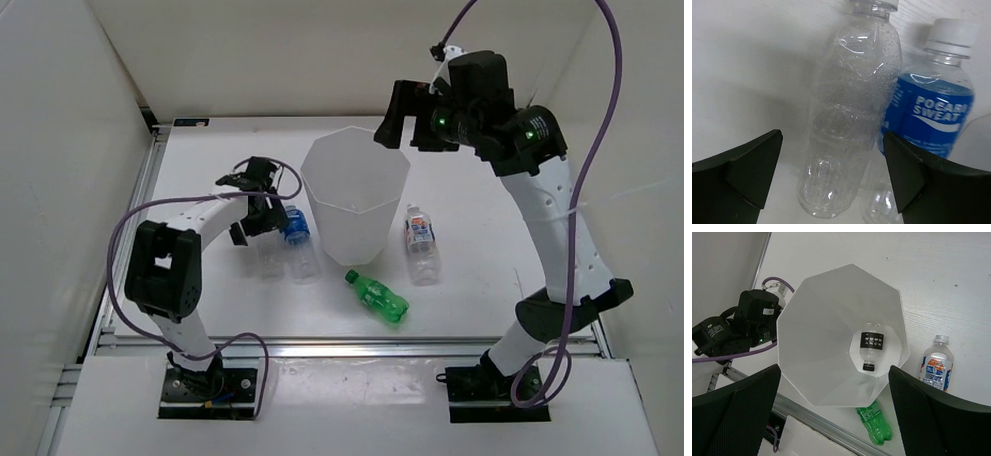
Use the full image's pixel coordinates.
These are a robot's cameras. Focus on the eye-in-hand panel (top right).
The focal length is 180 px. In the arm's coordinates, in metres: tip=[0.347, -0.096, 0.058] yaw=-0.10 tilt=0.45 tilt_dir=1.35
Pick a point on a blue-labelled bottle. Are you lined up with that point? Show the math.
Blue-labelled bottle: pixel (930, 117)
Where the gripper would land: (830, 117)
Error right in the picture ≈ 0.069 m
Error up in the picture ≈ 0.021 m
Picture right, in the arm's axes = (cos(yaw), sin(yaw)) = (cos(-0.10), sin(-0.10)) = (0.995, -0.100)
Picture up, in the arm's axes = (-sin(yaw), cos(yaw)) = (0.100, 0.995)
Move = error right * picture right + error up * picture up = 0.069 * (0.995, -0.100) + 0.021 * (0.100, 0.995) = (0.071, 0.014) m
Target = tip + move = (0.347, -0.096) + (0.071, 0.014) = (0.418, -0.082) m
Length of the move = sqrt(0.071^2 + 0.014^2) = 0.072 m
Lined up (within 0.02 m)? 0.072 >= 0.02, so no
